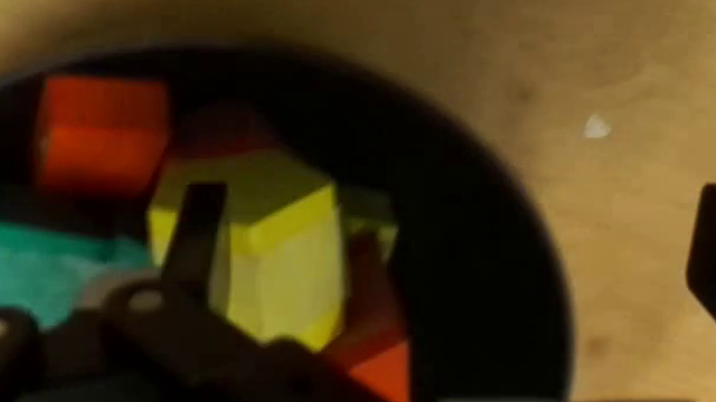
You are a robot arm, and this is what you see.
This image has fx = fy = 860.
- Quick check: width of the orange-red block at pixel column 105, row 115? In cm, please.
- 3.0 centimetres
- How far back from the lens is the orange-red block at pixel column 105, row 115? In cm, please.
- 20.3 centimetres
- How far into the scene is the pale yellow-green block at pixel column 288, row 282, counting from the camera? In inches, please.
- 7.4 inches
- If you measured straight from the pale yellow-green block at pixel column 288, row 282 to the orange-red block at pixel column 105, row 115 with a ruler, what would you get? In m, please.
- 0.059 metres
